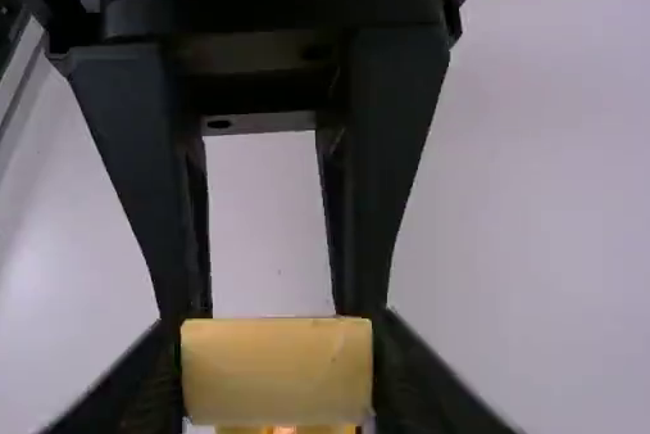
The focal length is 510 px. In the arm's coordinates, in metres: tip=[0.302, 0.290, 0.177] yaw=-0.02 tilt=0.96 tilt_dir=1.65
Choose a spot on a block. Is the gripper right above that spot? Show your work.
Block: at (277, 371)
Spot straight below the gripper: (279, 339)
Gap right in the picture ≈ 0.001 m
Gap up in the picture ≈ -0.007 m
Picture right, in the arm's axes = (cos(yaw), sin(yaw)) = (cos(-0.02), sin(-0.02)) = (1.000, -0.020)
Picture up, in the arm's axes = (-sin(yaw), cos(yaw)) = (0.020, 1.000)
Move = gap right × picture right + gap up × picture up = 0.001 × (1.000, -0.020) + (-0.007) × (0.020, 1.000) = (0.001, -0.007) m
Target = tip + move = (0.302, 0.290) + (0.001, -0.007) = (0.303, 0.283) m
Distance to move = √(0.001² + (-0.007)²) = 0.007 m
Lined up (within 0.02 m)? 0.007 < 0.02, so yes
